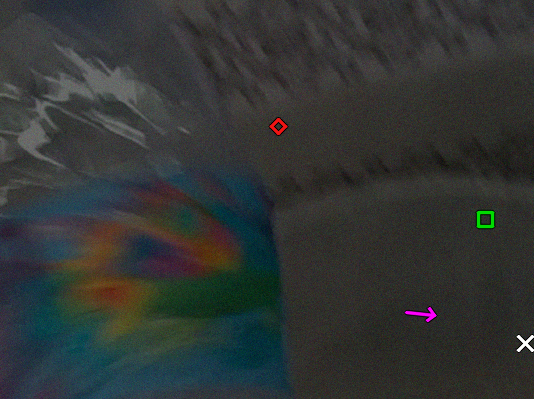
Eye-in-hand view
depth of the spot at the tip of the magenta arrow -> About 40.3 cm.
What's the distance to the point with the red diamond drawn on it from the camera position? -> 45.4 cm, roughly.
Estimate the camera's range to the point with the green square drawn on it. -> About 36.0 cm.
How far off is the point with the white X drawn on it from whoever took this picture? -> Approximately 38.5 cm.
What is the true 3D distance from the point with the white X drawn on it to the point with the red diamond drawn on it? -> Looks like 19.5 cm.
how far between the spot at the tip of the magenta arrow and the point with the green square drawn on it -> I'd say 7.2 cm.
